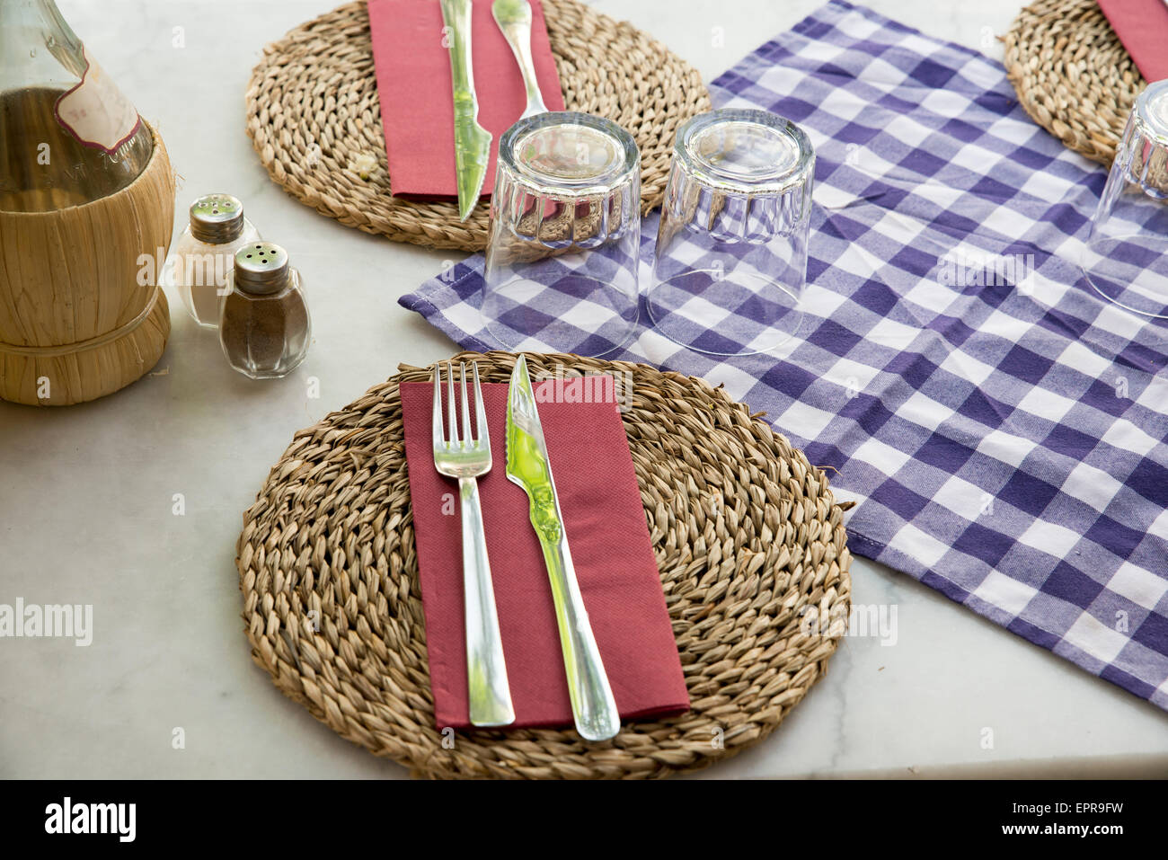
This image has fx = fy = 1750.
If I drew a straight line from the red cloth napkin seen at [524, 565] to the knife seen at [560, 562], how long would it be?
A. 0.037 m
B. 0.076 m
C. 0.018 m
D. 0.156 m
=> C.
If I drew a straight line from the glass salt shaker seen at [264, 314] to point [583, 714], how long would it be?
A. 0.183 m
B. 0.111 m
C. 0.299 m
D. 0.491 m
=> C.
If I drew a straight line from point [959, 725] to the fork seen at [475, 547], how long would it be?
A. 0.825 m
B. 0.557 m
C. 0.376 m
D. 0.254 m
=> D.
If I drew a straight line from point [220, 87] to point [858, 417], how long would it be?
A. 0.506 m
B. 0.859 m
=> A.
camera to the red cloth napkin seen at [524, 565] distance pls
A. 1.388 m
B. 0.878 m
=> B.
What's the camera's distance to the glass salt shaker seen at [264, 314]?
A. 0.498 m
B. 0.963 m
=> B.
Checking: how far is the knife seen at [560, 562] from my camera right now?
A. 1.653 m
B. 0.878 m
C. 3.115 m
D. 5.869 m
=> B.
Please identify which of point [583, 714] and point [858, 417] is nearest the camera.
A. point [858, 417]
B. point [583, 714]
=> B.
